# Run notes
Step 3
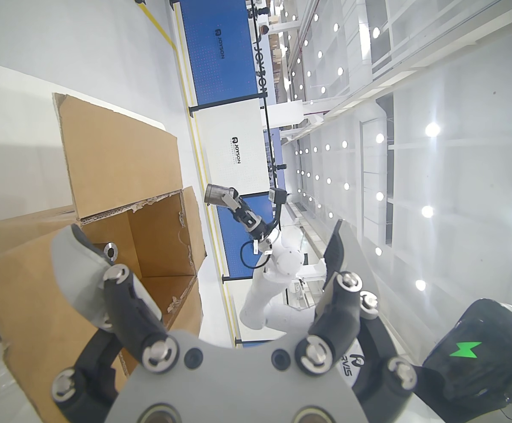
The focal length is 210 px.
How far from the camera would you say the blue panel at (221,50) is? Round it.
2.7 metres
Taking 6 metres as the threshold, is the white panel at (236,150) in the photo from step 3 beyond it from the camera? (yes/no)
no
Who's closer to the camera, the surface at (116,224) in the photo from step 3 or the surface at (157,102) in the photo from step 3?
the surface at (116,224) in the photo from step 3
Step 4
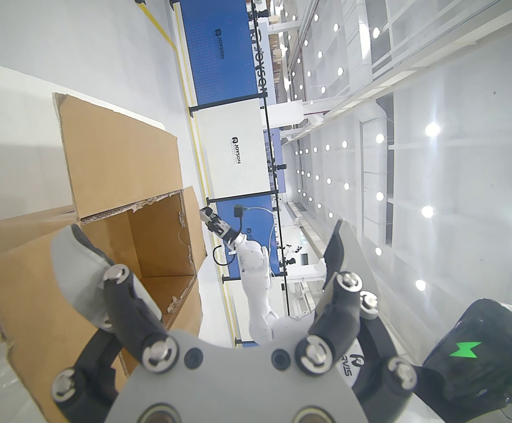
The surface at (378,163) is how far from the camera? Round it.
5.0 metres
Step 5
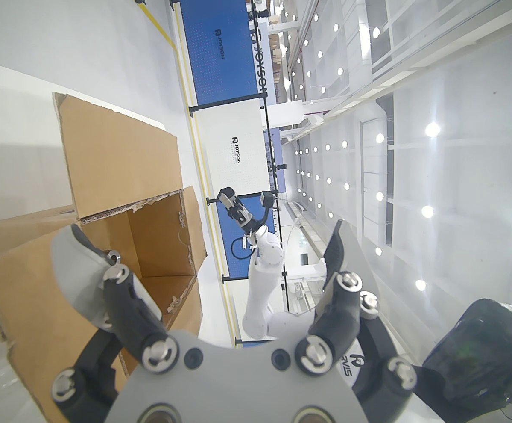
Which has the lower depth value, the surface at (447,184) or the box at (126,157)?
the box at (126,157)
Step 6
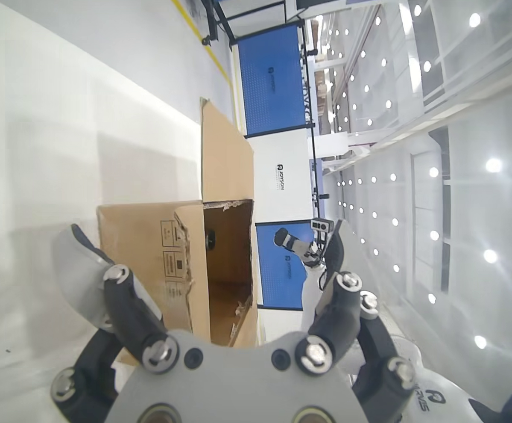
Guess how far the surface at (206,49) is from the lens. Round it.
2.2 metres
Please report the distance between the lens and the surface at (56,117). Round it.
0.2 metres
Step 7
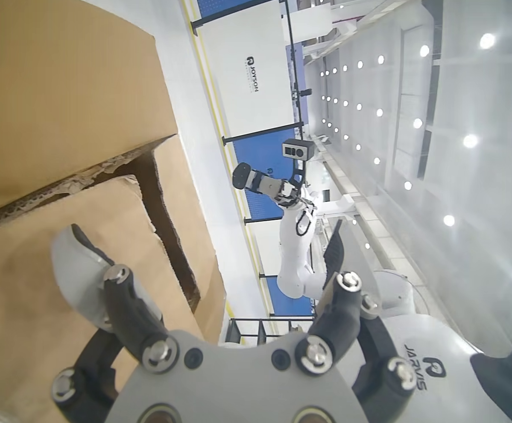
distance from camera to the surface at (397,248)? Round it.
5.3 metres
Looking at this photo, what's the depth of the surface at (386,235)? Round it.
5.6 metres
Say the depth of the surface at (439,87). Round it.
3.7 metres
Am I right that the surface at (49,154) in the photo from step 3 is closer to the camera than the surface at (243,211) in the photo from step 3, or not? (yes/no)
yes
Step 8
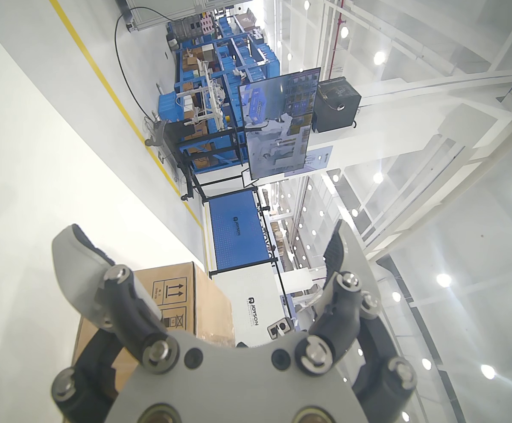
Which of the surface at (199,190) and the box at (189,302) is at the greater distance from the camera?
the surface at (199,190)
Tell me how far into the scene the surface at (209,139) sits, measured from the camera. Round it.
2.6 metres
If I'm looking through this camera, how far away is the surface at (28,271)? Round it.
0.2 metres
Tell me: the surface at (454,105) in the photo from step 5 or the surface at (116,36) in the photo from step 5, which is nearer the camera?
the surface at (116,36) in the photo from step 5
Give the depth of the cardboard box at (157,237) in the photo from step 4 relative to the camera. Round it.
0.5 metres
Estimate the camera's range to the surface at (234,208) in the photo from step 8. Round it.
4.0 metres
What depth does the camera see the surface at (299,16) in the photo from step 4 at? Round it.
5.8 metres
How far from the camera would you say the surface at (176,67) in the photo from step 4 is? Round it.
2.6 metres
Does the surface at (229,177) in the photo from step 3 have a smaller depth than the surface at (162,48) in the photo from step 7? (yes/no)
no
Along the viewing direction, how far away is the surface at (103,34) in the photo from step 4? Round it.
1.3 metres
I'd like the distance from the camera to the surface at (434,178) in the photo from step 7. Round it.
4.2 metres
